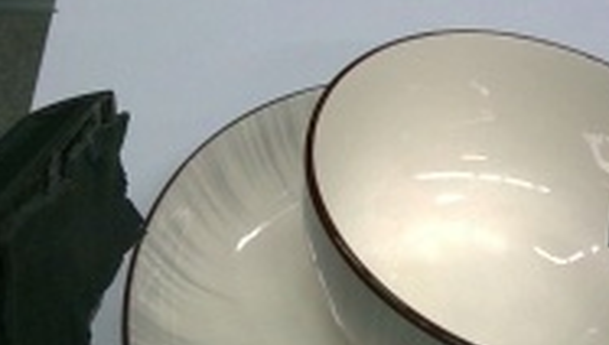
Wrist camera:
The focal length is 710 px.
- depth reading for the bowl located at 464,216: 23 cm.
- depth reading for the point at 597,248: 22 cm.
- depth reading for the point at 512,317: 22 cm.
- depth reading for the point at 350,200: 21 cm.
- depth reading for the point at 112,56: 30 cm.
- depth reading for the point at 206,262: 22 cm.
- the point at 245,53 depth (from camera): 31 cm.
